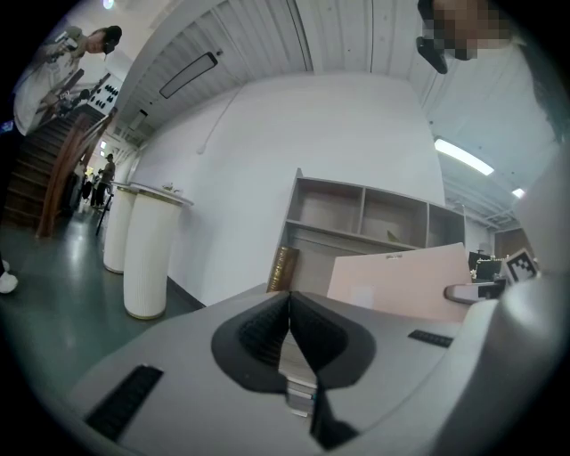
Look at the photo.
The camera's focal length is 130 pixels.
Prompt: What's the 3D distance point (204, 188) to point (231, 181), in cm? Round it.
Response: 28 centimetres

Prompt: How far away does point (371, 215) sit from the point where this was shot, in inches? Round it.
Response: 24 inches

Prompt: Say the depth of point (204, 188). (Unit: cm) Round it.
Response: 98 centimetres

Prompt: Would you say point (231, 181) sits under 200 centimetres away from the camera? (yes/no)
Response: yes

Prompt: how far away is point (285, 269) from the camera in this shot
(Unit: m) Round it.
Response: 0.54 metres

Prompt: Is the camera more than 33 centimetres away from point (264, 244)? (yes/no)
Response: yes

